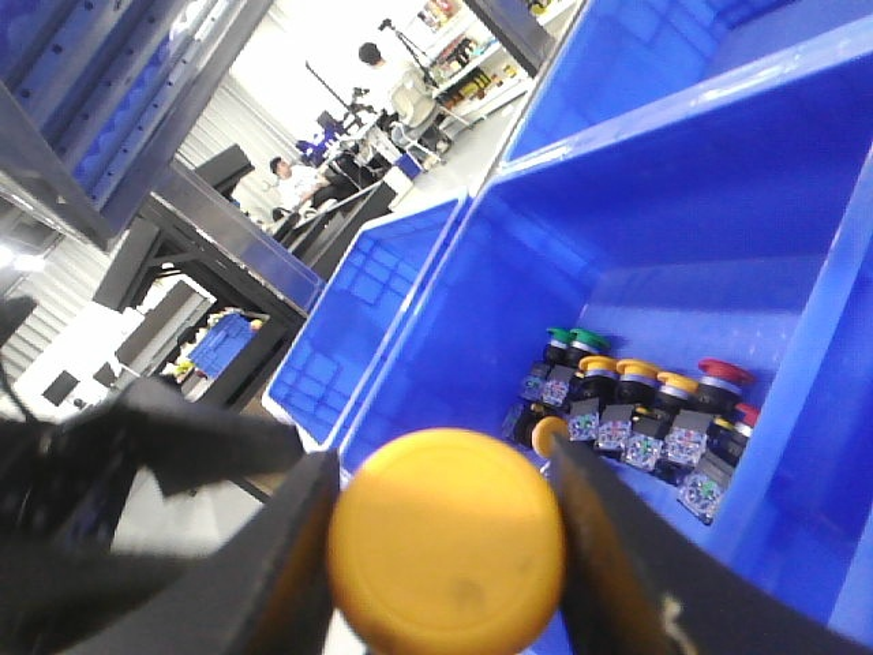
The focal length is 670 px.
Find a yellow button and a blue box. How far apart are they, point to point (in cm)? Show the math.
Yellow button: pixel (446, 535), depth ~ 9.7 cm
Blue box: pixel (314, 382), depth ~ 110.0 cm
Offset across the image ~ 22.6 cm
Depth offset = 110.0 - 9.7 = 100.3 cm
Total distance = sqrt(offset across the image**2 + depth offset**2) = sqrt(22.6**2 + 100.3**2) = 102.8 cm
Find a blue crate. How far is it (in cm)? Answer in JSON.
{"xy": [632, 53], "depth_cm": 72.8}
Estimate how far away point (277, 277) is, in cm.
113.6
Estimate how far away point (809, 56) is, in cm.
31.8
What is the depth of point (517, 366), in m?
0.680
